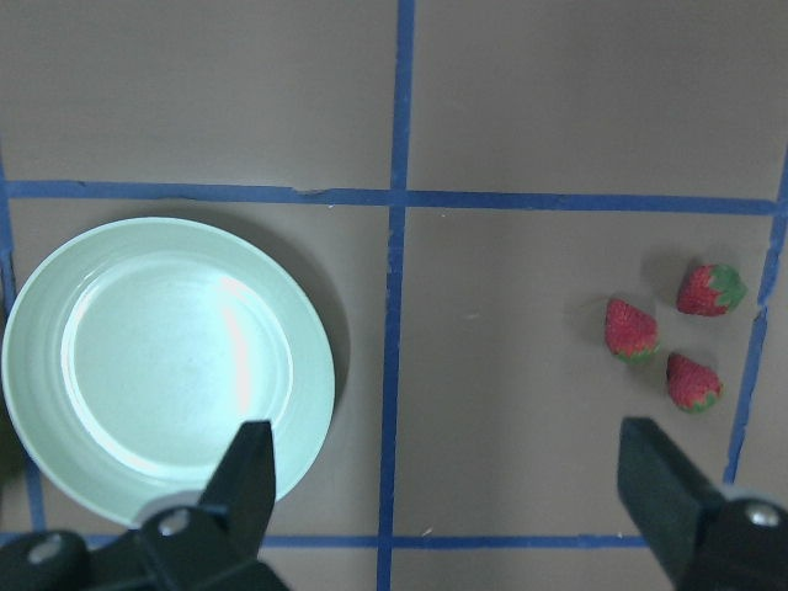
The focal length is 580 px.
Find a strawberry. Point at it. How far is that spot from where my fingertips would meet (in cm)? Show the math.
Where the fingertips would meet: pixel (445, 433), depth ≈ 15.9 cm
Strawberry: pixel (712, 289), depth ≈ 33.7 cm
Ahead = object depth - fingertip depth = 33.7 - 15.9 = 17.8 cm
Right of the fingertips ≈ 17.0 cm
Down from the fingertips ≈ -4.1 cm
Distance = √(ahead² + right² + down²) = √(17.8² + 17.0² + (-4.1)²) = 25.0 cm
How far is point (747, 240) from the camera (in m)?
0.360
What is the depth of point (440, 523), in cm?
40.0
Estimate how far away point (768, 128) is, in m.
0.344
